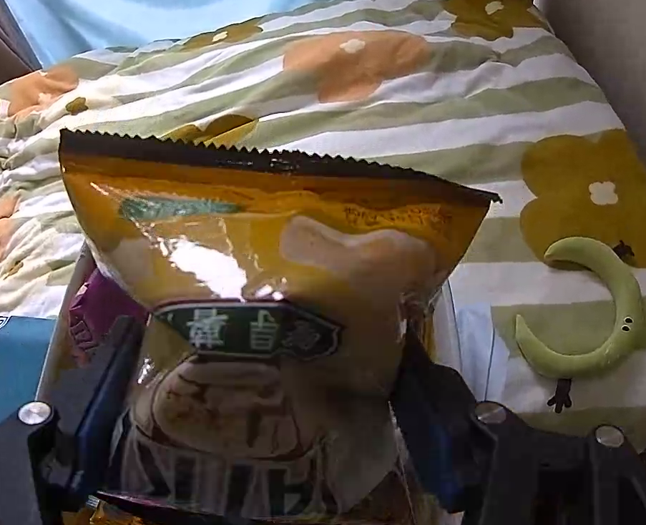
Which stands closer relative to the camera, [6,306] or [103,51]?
[6,306]

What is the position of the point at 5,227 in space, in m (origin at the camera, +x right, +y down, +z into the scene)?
(-0.778, -0.070, 0.873)

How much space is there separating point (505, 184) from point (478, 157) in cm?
6.6

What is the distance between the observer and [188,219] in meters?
0.10

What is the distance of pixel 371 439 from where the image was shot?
3.63 inches

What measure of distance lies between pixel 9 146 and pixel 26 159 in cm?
14.2

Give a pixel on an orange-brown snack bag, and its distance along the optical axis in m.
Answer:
[272, 270], 0.090 m

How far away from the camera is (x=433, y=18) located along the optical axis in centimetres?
89.6

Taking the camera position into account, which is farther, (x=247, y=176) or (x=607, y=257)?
(x=607, y=257)

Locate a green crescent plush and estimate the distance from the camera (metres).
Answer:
(629,302), 0.460 metres

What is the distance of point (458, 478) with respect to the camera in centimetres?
7.1

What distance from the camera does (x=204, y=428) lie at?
0.272 ft

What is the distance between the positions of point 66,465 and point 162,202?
0.210 ft

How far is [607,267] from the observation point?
498 mm

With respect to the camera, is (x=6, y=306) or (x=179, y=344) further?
(x=6, y=306)

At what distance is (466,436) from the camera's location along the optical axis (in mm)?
78

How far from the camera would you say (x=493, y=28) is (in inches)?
32.13

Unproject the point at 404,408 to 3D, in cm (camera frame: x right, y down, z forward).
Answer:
(1.9, 3.3, 9.5)

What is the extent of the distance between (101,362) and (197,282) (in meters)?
0.03
